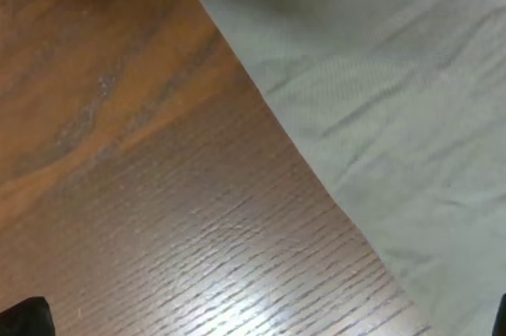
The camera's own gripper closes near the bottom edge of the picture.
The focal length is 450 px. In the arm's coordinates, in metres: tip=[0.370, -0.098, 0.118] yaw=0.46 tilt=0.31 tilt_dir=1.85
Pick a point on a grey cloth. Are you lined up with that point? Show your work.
Grey cloth: pixel (477, 58)
Spot straight below the gripper: (256, 209)
Gap right in the picture ≈ 0.095 m
Gap up in the picture ≈ 0.070 m
Picture right, in the arm's axes = (cos(yaw), sin(yaw)) = (cos(0.46), sin(0.46)) = (0.896, 0.444)
Picture up, in the arm's axes = (-sin(yaw), cos(yaw)) = (-0.444, 0.896)
Move = gap right × picture right + gap up × picture up = 0.095 × (0.896, 0.444) + 0.070 × (-0.444, 0.896) = (0.054, 0.105) m
Goal = tip + move = (0.370, -0.098) + (0.054, 0.105) = (0.424, 0.007) m
Length of the move = √(0.054² + 0.105²) = 0.118 m
Lined up (within 0.02 m)? 0.118 ≥ 0.02, so no
